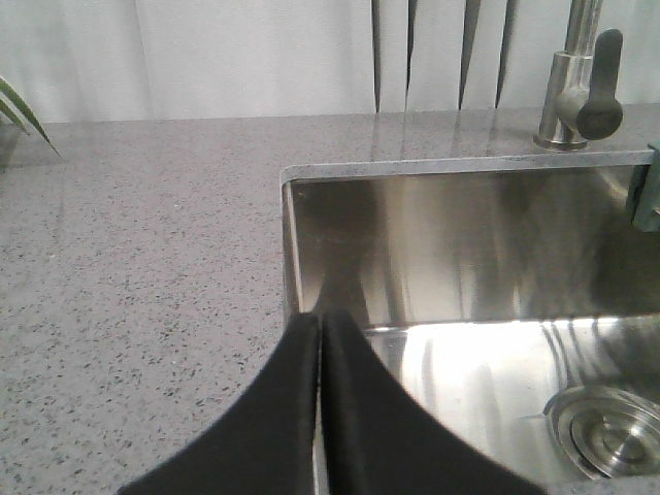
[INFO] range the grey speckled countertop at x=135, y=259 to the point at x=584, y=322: 0.501 m
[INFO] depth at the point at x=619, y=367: 0.534 m
